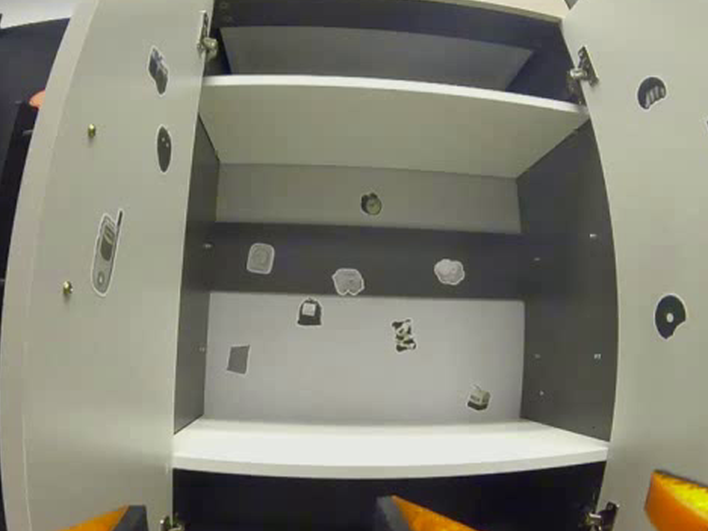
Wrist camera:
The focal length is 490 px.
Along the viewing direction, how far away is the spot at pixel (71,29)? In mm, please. 214 millimetres
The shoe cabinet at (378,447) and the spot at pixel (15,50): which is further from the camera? The spot at pixel (15,50)
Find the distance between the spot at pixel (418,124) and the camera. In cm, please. 63.2 centimetres
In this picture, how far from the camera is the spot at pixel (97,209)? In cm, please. 25.5 centimetres
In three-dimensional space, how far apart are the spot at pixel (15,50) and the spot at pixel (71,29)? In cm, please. 114.3 centimetres
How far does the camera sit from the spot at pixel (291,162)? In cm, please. 77.7 centimetres
